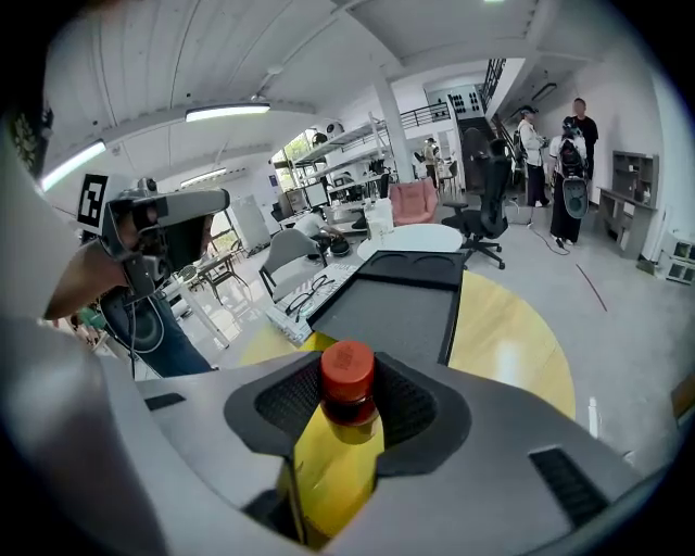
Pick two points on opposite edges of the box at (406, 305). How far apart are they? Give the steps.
Actual size ≈ 21.1 cm
Edges: (330, 297), (458, 311)
Size in pixels = √((458 − 330)² + (311 − 297)²) = 129 px
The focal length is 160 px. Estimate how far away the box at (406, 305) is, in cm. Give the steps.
Distance = focal length × actual size ÷ size in pixels = 160 × 21.1 ÷ 129 = 26.2 cm
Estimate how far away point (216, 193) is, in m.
0.148
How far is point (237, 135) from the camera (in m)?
2.532
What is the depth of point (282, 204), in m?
2.913
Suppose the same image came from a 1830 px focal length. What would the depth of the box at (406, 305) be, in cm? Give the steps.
Distance = focal length × actual size ÷ size in pixels = 1830 × 21.1 ÷ 129 = 299.3 cm
